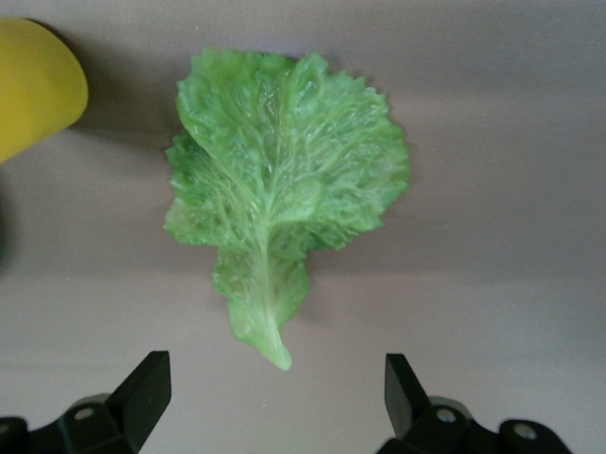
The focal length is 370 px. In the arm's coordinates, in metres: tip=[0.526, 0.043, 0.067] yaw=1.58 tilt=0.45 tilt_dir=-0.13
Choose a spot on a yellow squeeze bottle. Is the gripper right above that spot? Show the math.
Yellow squeeze bottle: at (43, 80)
Where the gripper would land: (291, 277)
Offset right in the picture: about -0.095 m
Offset up in the picture: about 0.112 m
Picture right, in the arm's axes = (cos(yaw), sin(yaw)) = (cos(1.58), sin(1.58)) = (-0.009, 1.000)
Picture up, in the arm's axes = (-sin(yaw), cos(yaw)) = (-1.000, -0.009)
Move = offset right * picture right + offset up * picture up = -0.095 * (-0.009, 1.000) + 0.112 * (-1.000, -0.009) = (-0.111, -0.096) m
Goal = tip + move = (0.526, 0.043) + (-0.111, -0.096) = (0.415, -0.053) m
Distance to move = sqrt((-0.111)^2 + (-0.096)^2) = 0.147 m
Lined up (within 0.02 m)? 0.147 >= 0.02, so no
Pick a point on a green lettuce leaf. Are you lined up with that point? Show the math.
Green lettuce leaf: at (289, 156)
Where the gripper would land: (291, 277)
Offset right in the picture: about 0.001 m
Offset up in the picture: about 0.075 m
Picture right, in the arm's axes = (cos(yaw), sin(yaw)) = (cos(1.58), sin(1.58)) = (-0.009, 1.000)
Picture up, in the arm's axes = (-sin(yaw), cos(yaw)) = (-1.000, -0.009)
Move = offset right * picture right + offset up * picture up = 0.001 * (-0.009, 1.000) + 0.075 * (-1.000, -0.009) = (-0.075, 0.000) m
Goal = tip + move = (0.526, 0.043) + (-0.075, 0.000) = (0.451, 0.043) m
Distance to move = sqrt((-0.075)^2 + 0.000^2) = 0.075 m
Lined up (within 0.02 m)? 0.075 >= 0.02, so no
